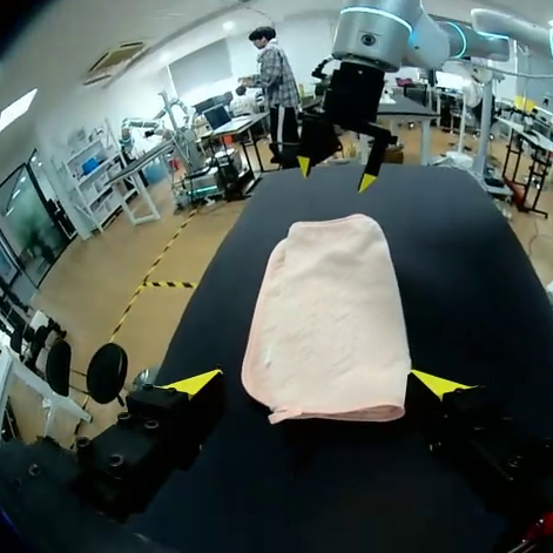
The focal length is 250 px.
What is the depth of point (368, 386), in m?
0.253
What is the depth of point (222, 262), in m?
0.485
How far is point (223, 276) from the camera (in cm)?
45.5
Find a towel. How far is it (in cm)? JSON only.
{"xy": [332, 314], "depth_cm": 34.5}
